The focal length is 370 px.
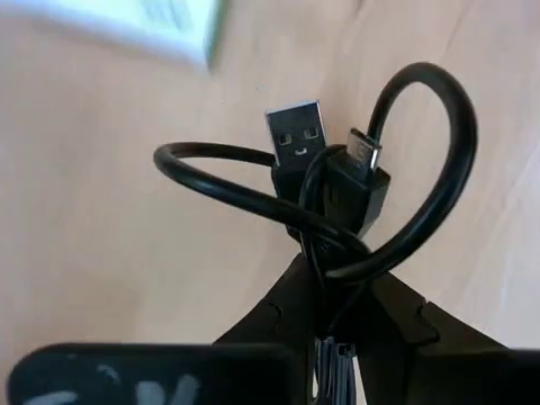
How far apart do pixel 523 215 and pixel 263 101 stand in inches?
5.59

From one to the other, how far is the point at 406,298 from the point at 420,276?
4.64 inches

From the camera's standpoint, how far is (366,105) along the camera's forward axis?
0.549ft

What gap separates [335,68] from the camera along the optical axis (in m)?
0.165

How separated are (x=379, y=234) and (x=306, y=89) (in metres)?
0.077

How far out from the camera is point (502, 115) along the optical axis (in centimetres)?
17.0

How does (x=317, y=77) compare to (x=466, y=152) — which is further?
(x=317, y=77)

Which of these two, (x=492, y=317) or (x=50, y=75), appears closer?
(x=50, y=75)

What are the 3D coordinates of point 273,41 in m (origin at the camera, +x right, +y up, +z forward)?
(0.002, 0.072, 0.162)

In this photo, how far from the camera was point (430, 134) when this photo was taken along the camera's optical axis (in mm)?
170

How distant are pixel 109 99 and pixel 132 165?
1.19 inches

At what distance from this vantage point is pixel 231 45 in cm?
16.2

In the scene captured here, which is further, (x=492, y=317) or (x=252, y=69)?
(x=492, y=317)

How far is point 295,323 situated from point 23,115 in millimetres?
161

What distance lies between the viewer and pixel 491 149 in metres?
0.173

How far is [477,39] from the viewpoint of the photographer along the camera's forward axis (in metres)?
0.165

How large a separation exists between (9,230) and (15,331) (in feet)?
0.159

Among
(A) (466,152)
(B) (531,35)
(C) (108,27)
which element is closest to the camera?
(A) (466,152)

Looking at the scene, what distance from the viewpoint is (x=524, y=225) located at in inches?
7.02

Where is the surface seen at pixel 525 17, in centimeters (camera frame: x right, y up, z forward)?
(12.0, 8.7, 16.5)

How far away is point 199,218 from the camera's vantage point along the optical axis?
0.171 m

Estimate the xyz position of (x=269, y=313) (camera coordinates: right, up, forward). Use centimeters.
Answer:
(0.0, -2.1, 6.8)

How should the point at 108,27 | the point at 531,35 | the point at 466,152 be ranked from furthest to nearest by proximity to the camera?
the point at 531,35
the point at 108,27
the point at 466,152
